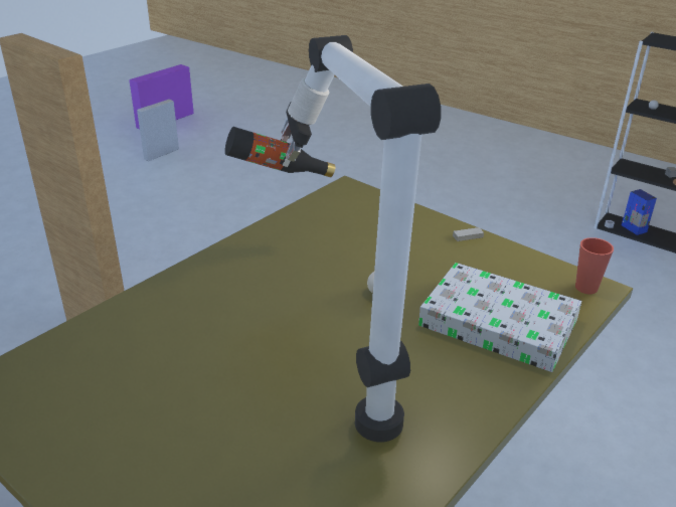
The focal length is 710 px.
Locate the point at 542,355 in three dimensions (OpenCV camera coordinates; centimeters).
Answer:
(38.0, 19.0, 132.1)

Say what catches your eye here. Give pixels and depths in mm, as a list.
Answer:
- cup (593,264): 1492 mm
- box (501,315): 1394 mm
- block (468,234): 1715 mm
- bottle (272,153): 1444 mm

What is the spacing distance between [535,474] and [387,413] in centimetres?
120.7

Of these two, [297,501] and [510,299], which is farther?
[510,299]

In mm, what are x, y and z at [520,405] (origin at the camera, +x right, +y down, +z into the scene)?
(322, 269, 1254)

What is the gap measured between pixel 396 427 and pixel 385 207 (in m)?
0.410

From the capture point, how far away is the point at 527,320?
1.382 m

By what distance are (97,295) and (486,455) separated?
5.543 feet

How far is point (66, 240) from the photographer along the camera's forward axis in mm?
2432

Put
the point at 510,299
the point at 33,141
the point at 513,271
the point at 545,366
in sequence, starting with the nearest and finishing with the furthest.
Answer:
1. the point at 545,366
2. the point at 510,299
3. the point at 513,271
4. the point at 33,141

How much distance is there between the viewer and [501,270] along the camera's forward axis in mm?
1615

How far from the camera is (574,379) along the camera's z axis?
2532 mm

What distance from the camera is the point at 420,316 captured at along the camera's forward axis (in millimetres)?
1426

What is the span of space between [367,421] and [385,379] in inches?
3.97

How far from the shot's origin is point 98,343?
137.9cm

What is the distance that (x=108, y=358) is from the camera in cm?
134.3

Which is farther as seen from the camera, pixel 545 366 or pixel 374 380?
pixel 545 366

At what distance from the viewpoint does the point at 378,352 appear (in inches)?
43.06
